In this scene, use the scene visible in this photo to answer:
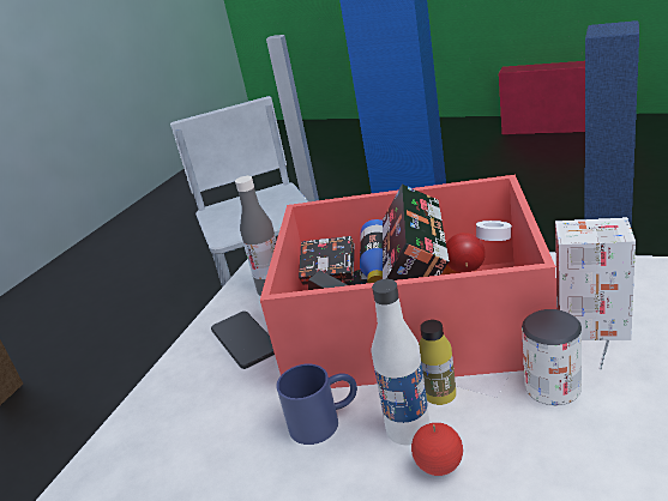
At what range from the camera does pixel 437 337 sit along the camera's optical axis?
0.869 metres

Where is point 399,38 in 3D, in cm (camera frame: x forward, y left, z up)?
(275.0, -27.9, 89.7)

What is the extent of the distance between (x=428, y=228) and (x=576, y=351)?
26.9cm

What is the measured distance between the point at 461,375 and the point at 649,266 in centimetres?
41.0

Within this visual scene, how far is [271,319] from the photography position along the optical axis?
928 millimetres

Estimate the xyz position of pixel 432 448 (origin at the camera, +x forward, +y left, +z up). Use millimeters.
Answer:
(784, -117, -236)

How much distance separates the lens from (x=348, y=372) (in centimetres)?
96.7

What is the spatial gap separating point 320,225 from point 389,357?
16.77 inches

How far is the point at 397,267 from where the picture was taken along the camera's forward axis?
0.919m

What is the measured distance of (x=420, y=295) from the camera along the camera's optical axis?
89.2cm

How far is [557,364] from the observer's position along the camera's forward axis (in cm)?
83.8

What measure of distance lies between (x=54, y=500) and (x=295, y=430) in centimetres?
33.7

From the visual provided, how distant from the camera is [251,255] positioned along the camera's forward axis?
3.927 ft

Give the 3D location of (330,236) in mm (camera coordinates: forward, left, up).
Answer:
(1185, 7, 25)

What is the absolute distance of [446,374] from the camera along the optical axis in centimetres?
89.2

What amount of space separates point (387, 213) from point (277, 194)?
5.662 feet

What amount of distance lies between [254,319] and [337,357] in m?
0.271

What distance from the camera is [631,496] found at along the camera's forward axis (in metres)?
0.742
